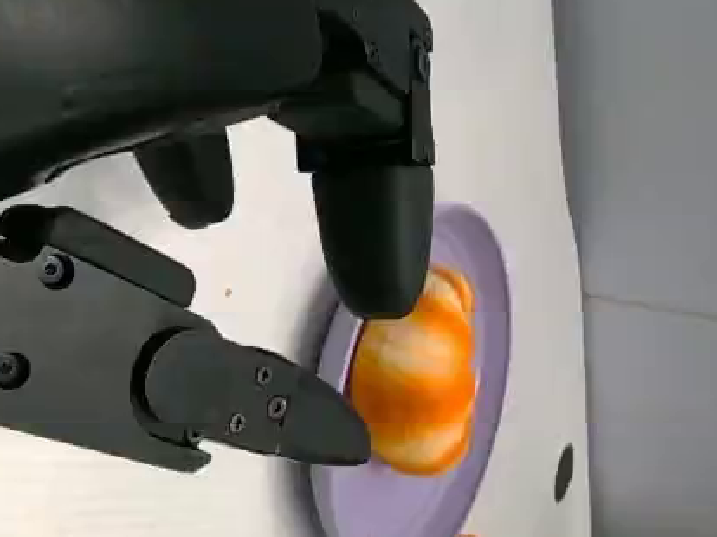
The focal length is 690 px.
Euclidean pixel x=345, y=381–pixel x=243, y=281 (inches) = 3
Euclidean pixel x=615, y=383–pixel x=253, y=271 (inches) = 20
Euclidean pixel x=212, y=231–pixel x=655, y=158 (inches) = 16
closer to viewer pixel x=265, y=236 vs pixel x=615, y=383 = pixel x=265, y=236
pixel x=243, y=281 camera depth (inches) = 10
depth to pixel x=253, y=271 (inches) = 10
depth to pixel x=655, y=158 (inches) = 21
